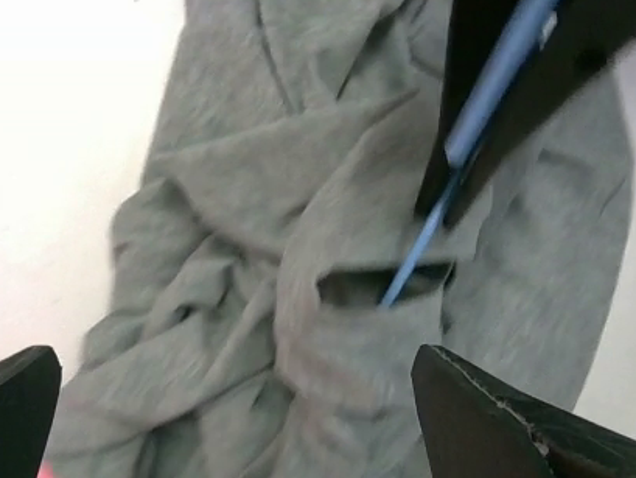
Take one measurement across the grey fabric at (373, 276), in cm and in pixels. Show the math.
True size ~ 25.8 cm
Edge pixels: (124, 204), (596, 341)
Size in the image = sqrt((596 - 124)**2 + (341 - 204)**2) = 491 px
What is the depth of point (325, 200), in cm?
23.8
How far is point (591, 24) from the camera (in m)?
0.14
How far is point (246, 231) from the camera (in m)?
0.27
